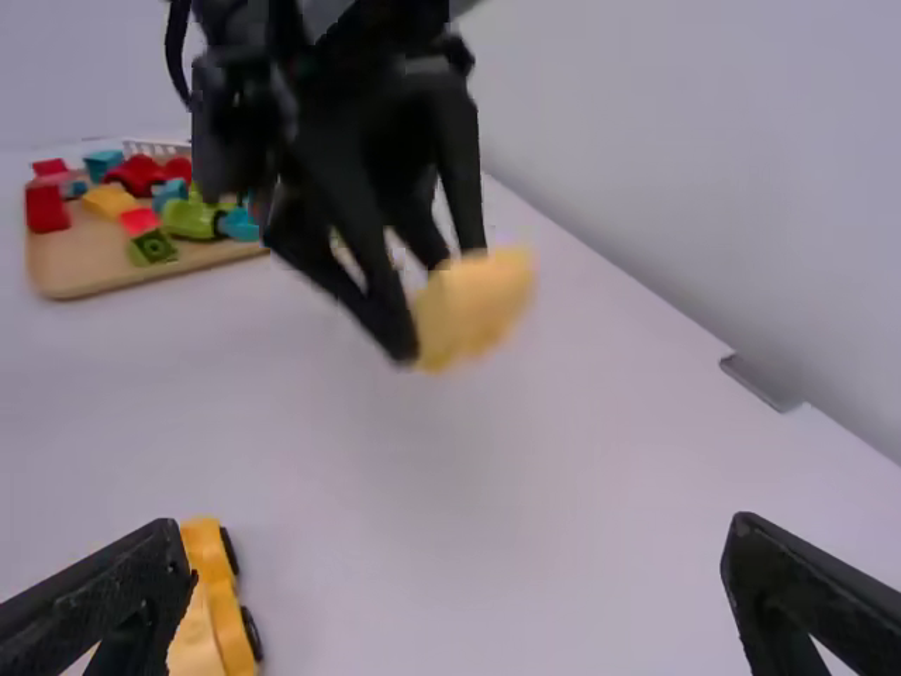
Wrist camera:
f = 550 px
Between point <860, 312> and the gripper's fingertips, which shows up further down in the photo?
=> In the photo, the gripper's fingertips appear further down.
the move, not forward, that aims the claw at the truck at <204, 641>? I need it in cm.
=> Shift it 10.7 centimetres to the left and 14.4 centimetres down.
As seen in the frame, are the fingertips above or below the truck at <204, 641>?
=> In the frame, the fingertips are above the truck at <204, 641>.
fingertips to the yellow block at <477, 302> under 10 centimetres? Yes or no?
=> Yes
